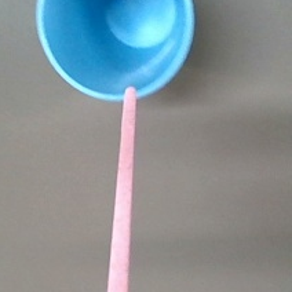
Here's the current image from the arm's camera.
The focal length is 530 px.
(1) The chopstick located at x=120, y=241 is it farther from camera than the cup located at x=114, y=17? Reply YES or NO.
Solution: NO.
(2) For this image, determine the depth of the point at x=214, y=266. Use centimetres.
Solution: 41.9 cm.
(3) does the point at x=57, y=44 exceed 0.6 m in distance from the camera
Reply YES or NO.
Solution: NO.
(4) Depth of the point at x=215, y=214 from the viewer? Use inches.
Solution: 16.0 in.
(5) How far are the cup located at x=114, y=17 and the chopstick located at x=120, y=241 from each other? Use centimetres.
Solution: 21.6 cm.
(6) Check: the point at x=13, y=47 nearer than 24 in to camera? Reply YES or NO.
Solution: YES.
